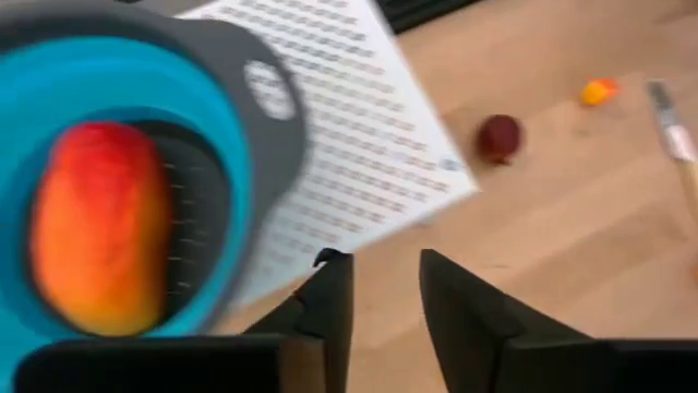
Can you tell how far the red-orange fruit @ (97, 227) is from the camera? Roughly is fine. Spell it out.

eighteen centimetres

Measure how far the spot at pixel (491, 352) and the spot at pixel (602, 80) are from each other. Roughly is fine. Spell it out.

forty-four centimetres

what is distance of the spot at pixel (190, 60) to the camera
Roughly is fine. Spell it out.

eighteen centimetres

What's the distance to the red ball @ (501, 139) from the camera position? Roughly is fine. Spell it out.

thirty-five centimetres

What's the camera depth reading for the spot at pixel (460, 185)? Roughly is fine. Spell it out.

twenty-four centimetres

